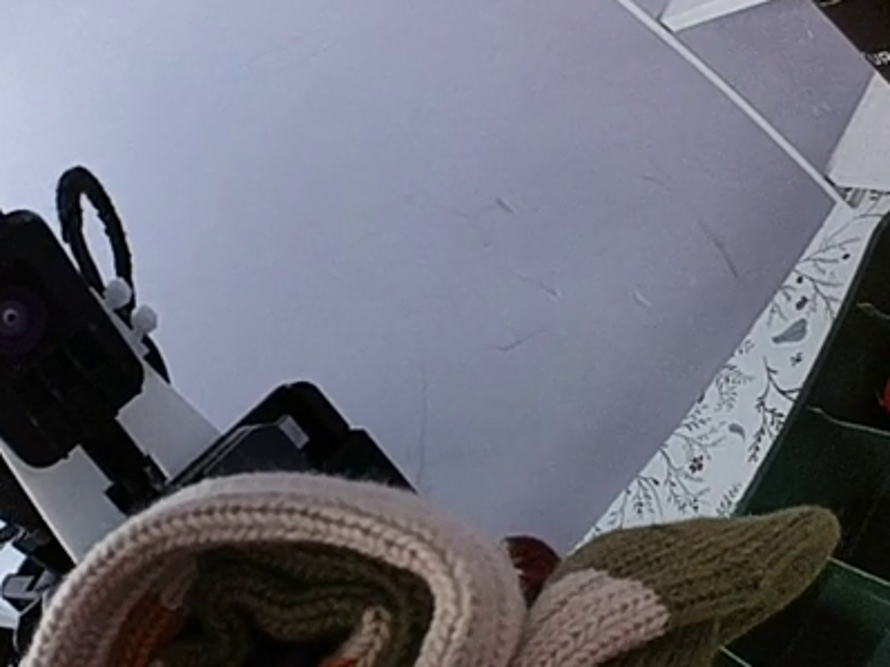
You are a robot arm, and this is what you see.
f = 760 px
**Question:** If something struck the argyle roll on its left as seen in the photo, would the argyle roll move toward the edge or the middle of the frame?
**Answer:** the middle

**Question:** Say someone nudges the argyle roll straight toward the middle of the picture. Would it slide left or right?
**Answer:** right

